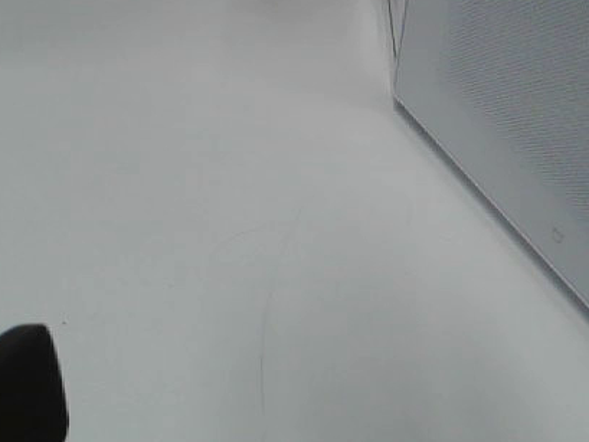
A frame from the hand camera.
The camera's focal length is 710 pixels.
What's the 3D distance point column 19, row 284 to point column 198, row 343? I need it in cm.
11.5 cm.
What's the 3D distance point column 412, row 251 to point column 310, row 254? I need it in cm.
6.5 cm.
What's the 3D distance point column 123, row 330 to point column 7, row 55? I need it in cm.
28.5 cm.
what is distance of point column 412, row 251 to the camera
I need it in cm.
44.8 cm.
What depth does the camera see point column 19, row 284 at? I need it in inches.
17.1 in.
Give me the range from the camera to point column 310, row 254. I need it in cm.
44.8 cm.
